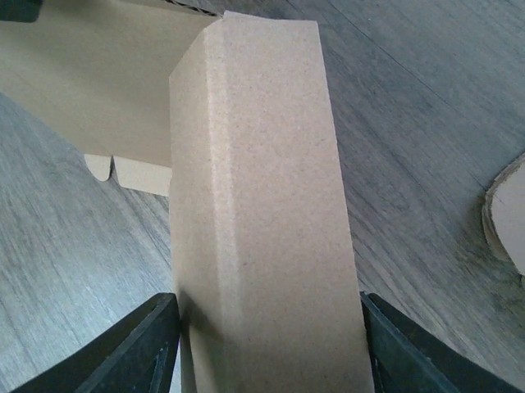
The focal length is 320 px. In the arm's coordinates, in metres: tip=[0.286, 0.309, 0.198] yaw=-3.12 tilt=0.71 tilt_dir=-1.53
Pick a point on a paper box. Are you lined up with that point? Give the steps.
Paper box: pixel (265, 278)
Going straight down, the gripper lands at: (266, 311)
Gap right in the picture ≈ 0.000 m
Gap up in the picture ≈ 0.009 m
Picture right, in the arm's axes = (cos(yaw), sin(yaw)) = (cos(-3.12), sin(-3.12)) = (-1.000, -0.022)
Picture up, in the arm's axes = (-sin(yaw), cos(yaw)) = (0.022, -1.000)
Move = gap right × picture right + gap up × picture up = 0.000 × (-1.000, -0.022) + 0.009 × (0.022, -1.000) = (0.000, -0.009) m
New position = tip + move = (0.286, 0.309) + (0.000, -0.009) = (0.286, 0.300) m
Length of the move = √(0.000² + (-0.009)²) = 0.009 m
Lined up (within 0.02 m)? 0.009 < 0.02, so yes
